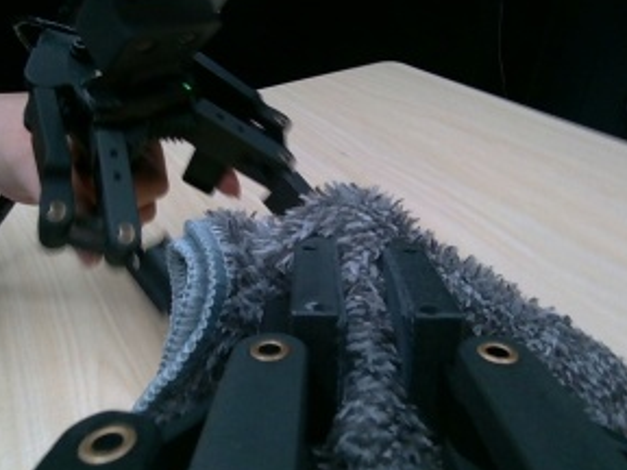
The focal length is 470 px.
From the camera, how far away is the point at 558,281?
32.4 centimetres

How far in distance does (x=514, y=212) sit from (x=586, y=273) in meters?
0.083

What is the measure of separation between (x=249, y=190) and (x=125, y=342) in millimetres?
187

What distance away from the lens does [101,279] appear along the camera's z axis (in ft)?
1.101

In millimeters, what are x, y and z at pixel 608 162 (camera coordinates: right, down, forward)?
(288, -71, 463)

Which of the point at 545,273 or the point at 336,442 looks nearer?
the point at 336,442

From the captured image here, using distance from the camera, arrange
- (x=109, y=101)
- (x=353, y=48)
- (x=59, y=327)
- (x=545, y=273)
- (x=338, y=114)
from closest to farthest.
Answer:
(x=109, y=101) < (x=59, y=327) < (x=545, y=273) < (x=338, y=114) < (x=353, y=48)

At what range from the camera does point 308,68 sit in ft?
3.797

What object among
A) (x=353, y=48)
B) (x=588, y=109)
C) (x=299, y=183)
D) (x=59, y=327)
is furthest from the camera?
(x=588, y=109)

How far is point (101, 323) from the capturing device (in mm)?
301

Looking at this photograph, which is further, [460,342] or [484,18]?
[484,18]

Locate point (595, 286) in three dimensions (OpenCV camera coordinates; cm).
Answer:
(19.0, 3.5, 31.9)

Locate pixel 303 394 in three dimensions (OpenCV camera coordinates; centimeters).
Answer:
(-0.1, 2.1, 6.2)

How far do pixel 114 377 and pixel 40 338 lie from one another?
2.53 inches

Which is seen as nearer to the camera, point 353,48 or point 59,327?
point 59,327

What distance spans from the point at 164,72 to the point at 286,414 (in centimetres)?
18.3

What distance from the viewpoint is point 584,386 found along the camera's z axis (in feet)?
0.293

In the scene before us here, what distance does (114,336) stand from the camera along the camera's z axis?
292 mm

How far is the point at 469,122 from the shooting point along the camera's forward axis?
54.8cm

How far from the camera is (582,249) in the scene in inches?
13.86

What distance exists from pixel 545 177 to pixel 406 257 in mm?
406

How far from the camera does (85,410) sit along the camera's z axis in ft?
0.818

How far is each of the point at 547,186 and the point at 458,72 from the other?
115.4 cm
